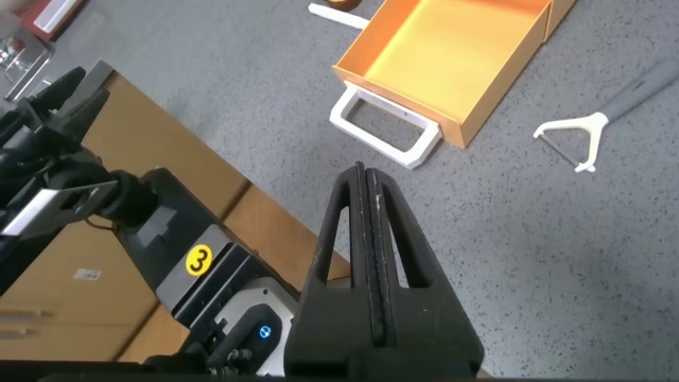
1. Which is farther out, the surface at (196, 238) or the handle located at (384, 125)?
The surface at (196, 238).
2. Need depth of the surface at (393, 16) from the camera. I need it in cm.
About 48.6 cm.
3. Which object, the surface at (48, 53) or the surface at (641, 253), has more distance to the camera?
That's the surface at (48, 53).
4. how far is the surface at (393, 16) from the handle located at (384, 125) in real life
I need it in cm.
approx 16.1 cm
5. Is the surface at (192, 90) further away from the camera than the surface at (100, 250)?
no
6. Camera distance of the surface at (333, 310) (cm)?
Depth: 7.5 cm.
7. Based on this photo, what's the distance between the surface at (192, 90) and the surface at (48, 53) (cm)?
roughly 76.2 cm
